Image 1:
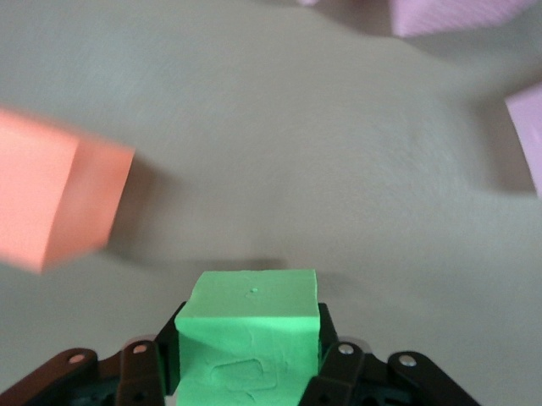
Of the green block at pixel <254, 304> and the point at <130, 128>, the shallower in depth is the green block at pixel <254, 304>.
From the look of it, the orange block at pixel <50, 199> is 14.8 cm from the camera.
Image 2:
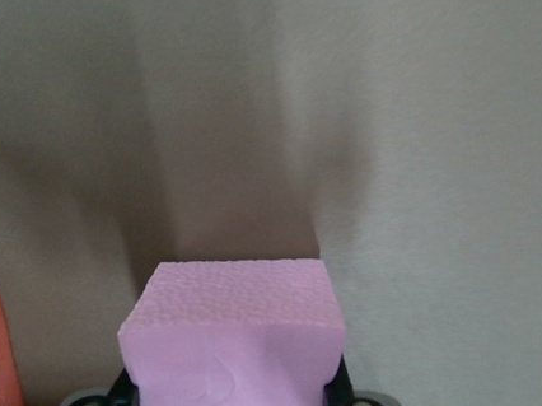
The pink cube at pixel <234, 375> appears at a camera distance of 12.7 cm.
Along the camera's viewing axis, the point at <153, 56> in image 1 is 19.9 cm out.
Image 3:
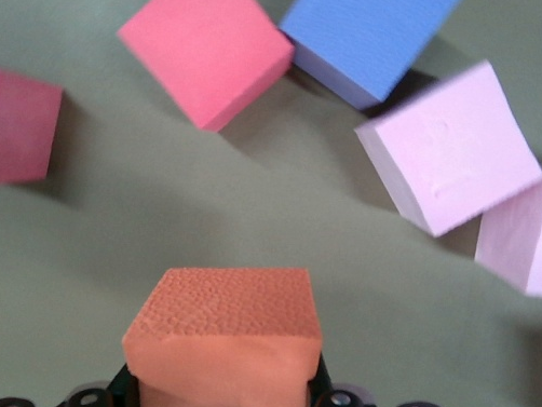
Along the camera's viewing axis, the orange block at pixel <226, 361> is 12.7 cm out.
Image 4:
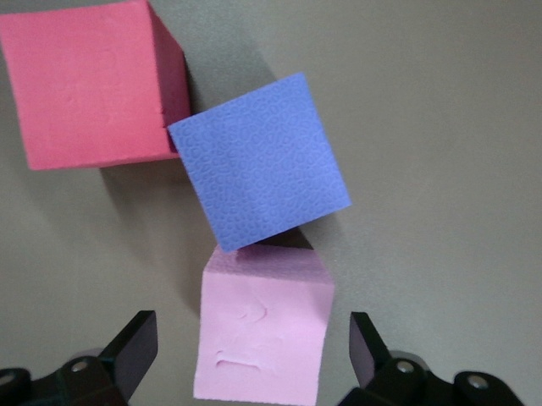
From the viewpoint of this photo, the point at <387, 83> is 19.5 cm away.
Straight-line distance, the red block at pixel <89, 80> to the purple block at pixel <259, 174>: 7.9 cm.
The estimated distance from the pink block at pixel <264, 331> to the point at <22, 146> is 17.7 cm.
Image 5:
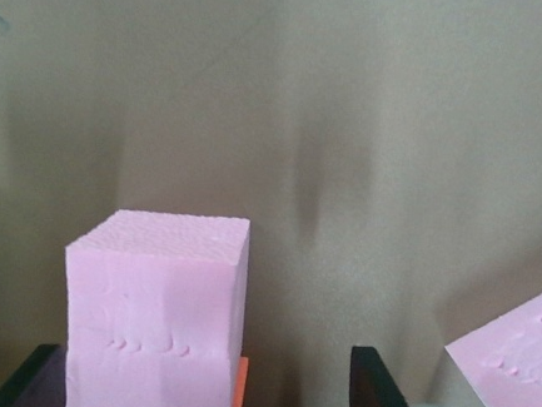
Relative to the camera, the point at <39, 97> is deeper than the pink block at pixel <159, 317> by 4.9 cm.
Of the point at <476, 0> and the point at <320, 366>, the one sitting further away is the point at <320, 366>.
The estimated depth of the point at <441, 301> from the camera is 22.3 cm.
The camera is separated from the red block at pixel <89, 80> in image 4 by 13.2 cm.
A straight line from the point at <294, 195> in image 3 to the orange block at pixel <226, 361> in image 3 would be 15.5 cm long.
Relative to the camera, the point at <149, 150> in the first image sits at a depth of 20.5 cm.
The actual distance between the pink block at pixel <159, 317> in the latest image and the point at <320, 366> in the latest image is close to 10.0 cm.
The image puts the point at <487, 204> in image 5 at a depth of 21.4 cm.
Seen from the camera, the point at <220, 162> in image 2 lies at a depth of 17.4 cm.
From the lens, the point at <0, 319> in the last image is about 22.9 cm away.
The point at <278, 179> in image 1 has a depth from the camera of 20.5 cm.
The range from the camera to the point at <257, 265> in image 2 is 16.6 cm.
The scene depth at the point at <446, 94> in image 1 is 19.7 cm.
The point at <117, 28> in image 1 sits 19.8 cm from the camera.
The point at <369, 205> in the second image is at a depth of 17.9 cm.
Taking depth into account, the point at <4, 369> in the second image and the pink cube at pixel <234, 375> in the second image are 11.6 cm apart.
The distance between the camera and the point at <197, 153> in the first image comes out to 20.4 cm.
